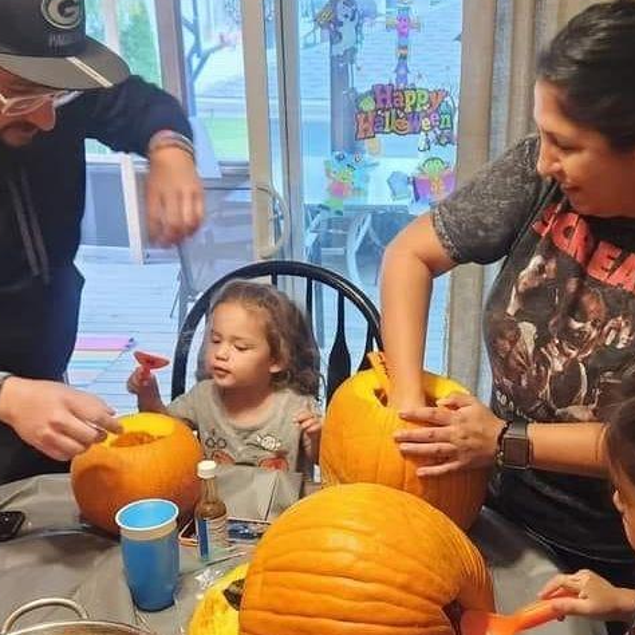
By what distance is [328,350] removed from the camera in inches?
53.0

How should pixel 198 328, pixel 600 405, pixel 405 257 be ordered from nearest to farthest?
pixel 600 405 < pixel 405 257 < pixel 198 328

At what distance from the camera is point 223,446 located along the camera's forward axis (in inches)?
47.1

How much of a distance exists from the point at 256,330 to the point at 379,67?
0.41 meters

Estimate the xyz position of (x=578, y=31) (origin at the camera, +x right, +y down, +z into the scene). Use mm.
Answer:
(235, -253, 706)

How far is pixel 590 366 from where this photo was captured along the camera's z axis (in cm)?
79

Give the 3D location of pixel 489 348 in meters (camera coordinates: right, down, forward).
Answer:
(0.20, 0.04, 0.90)

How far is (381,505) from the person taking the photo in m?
0.63

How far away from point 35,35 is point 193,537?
57cm

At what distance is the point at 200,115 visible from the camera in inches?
39.3

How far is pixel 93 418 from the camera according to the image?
0.89 meters

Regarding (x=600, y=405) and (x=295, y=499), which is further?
(x=295, y=499)

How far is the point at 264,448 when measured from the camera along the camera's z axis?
119 centimetres

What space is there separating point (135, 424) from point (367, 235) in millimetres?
444

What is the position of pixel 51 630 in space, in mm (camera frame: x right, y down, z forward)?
(-229, 273, 678)

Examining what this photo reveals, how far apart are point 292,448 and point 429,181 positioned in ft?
1.45

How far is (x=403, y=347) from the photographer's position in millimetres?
920

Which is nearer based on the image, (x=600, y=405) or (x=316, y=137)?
(x=600, y=405)

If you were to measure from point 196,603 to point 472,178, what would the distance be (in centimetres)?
59

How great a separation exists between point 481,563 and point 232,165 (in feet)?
2.05

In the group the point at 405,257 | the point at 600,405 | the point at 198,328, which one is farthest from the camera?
the point at 198,328

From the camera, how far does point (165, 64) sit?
95 cm

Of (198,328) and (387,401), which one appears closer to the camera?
(387,401)
